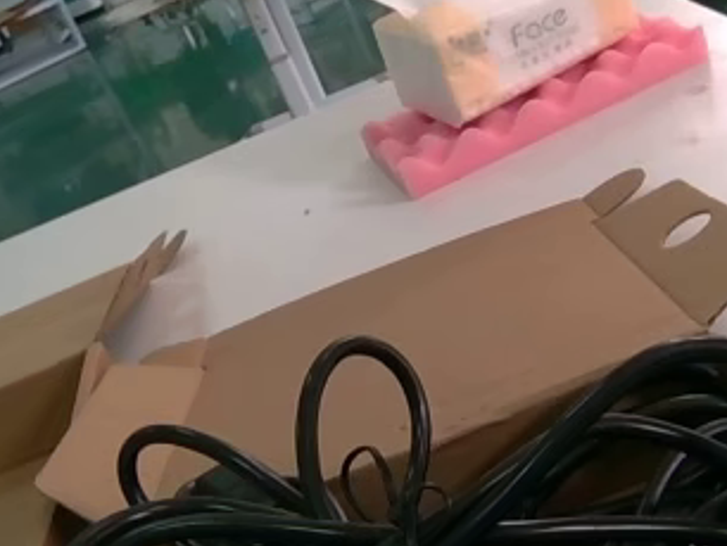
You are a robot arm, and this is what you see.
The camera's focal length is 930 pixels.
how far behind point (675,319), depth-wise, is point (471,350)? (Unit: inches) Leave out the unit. 2.2
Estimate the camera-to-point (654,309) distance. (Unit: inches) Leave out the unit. 14.0
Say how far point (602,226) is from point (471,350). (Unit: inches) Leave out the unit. 4.6
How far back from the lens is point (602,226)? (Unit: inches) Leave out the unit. 18.3
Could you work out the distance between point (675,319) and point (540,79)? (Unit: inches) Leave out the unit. 12.0
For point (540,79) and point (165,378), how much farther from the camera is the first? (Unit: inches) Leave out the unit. 4.7
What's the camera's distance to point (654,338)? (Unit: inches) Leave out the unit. 13.1
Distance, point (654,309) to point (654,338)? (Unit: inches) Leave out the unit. 1.1
